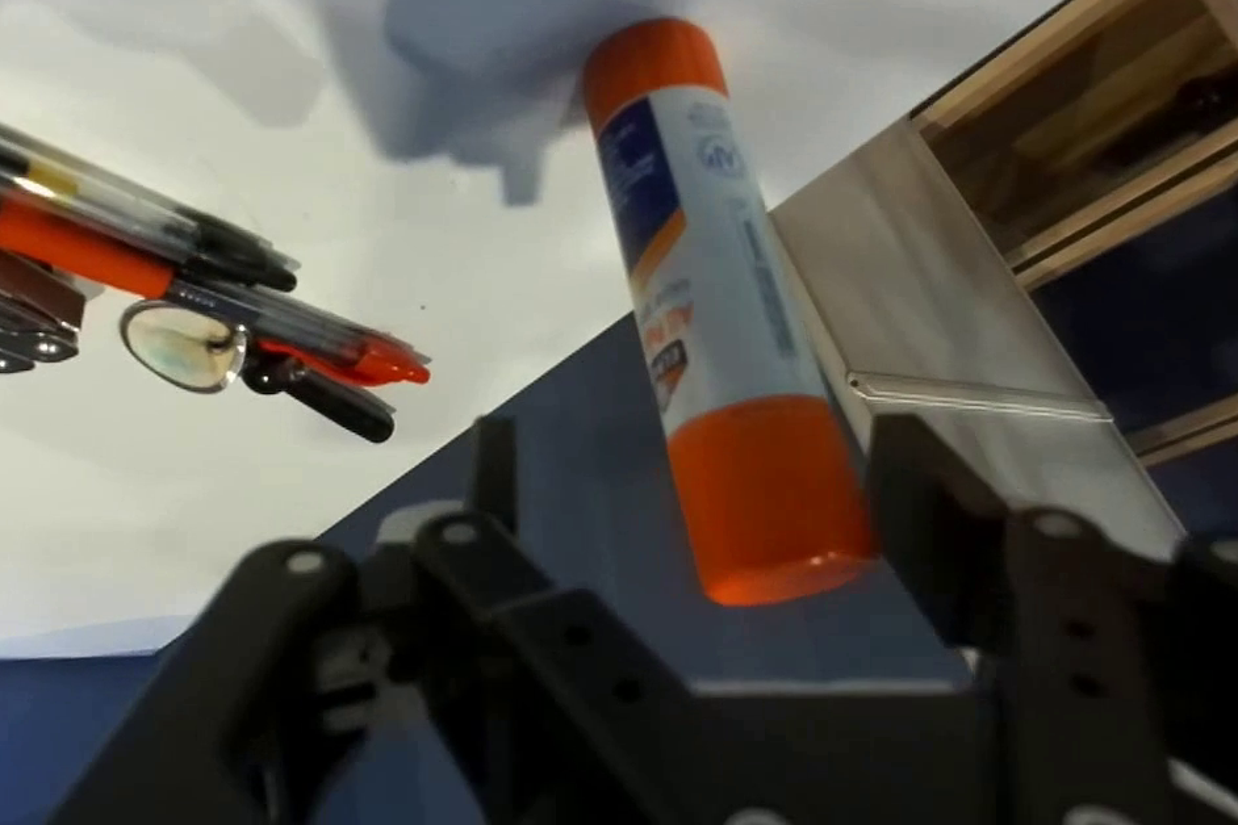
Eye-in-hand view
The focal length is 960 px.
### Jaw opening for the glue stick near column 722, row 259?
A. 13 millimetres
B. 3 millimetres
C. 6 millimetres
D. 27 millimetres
D

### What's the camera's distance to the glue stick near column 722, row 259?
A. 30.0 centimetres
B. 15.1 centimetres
B

